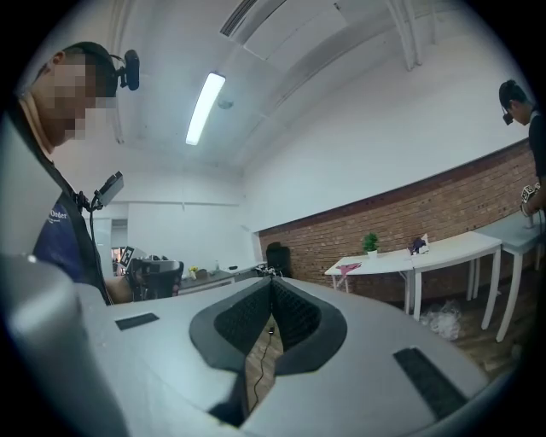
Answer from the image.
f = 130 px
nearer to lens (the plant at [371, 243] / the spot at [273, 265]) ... The plant at [371, 243]
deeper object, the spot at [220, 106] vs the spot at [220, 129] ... The spot at [220, 129]
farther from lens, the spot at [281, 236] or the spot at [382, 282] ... The spot at [281, 236]
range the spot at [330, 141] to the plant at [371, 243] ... 1.42 m
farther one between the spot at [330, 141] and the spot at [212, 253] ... The spot at [212, 253]
